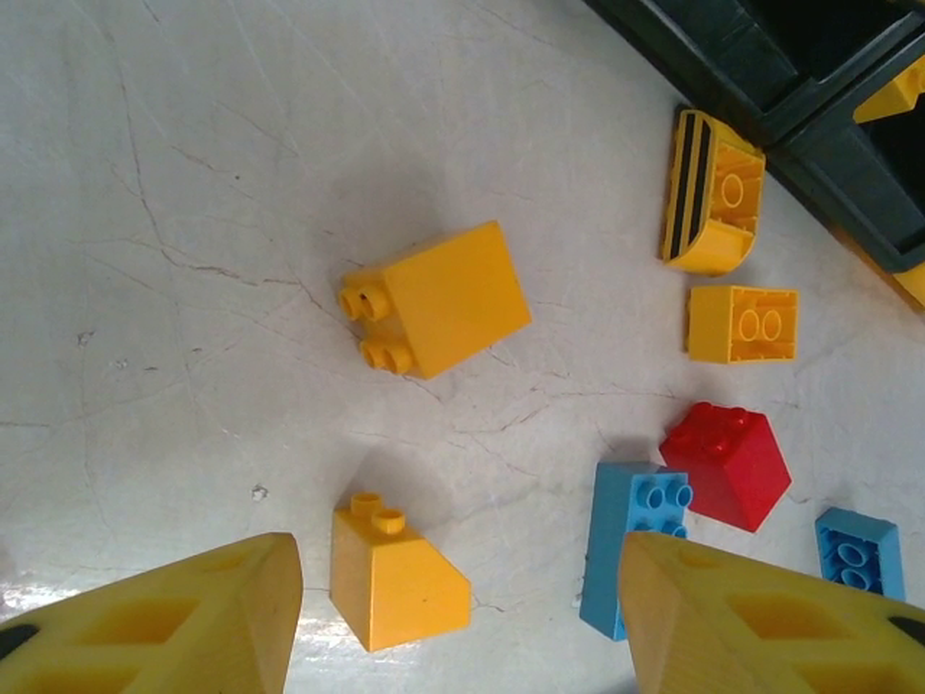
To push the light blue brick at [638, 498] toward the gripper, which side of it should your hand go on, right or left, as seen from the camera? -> right
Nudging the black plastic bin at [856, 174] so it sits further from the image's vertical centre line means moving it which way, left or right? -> right
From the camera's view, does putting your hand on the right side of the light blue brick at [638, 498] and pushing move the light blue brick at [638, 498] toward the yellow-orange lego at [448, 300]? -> yes
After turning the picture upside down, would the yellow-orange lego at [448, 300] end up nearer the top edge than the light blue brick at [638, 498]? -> no
